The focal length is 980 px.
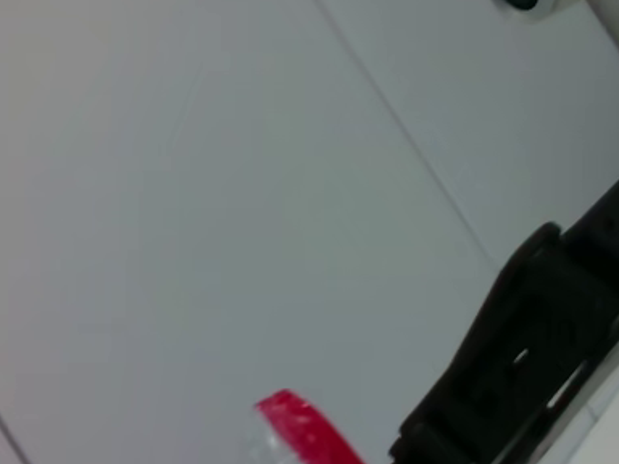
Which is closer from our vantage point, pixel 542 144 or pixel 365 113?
pixel 365 113

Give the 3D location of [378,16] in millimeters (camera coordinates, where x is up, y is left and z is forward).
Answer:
(152, -48, 695)

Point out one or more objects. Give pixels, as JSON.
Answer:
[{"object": "zipper", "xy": [310, 437]}]

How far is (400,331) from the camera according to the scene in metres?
0.595

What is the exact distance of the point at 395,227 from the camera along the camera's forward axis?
24.69 inches

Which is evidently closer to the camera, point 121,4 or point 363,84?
point 121,4

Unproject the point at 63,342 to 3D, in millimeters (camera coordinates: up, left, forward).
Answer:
(-51, 114, 456)

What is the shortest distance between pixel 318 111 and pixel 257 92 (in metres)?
0.048

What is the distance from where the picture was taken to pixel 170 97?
55.1 cm

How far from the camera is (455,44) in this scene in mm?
739

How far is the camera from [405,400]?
0.575 m

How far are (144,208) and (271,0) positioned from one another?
0.193 metres

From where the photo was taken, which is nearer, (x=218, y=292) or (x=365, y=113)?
(x=218, y=292)

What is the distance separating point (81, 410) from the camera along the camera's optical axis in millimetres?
449

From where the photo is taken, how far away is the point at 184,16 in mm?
580

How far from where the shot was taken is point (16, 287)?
45.2 cm

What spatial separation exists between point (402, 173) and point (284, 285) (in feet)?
0.470

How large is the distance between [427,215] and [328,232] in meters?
0.093
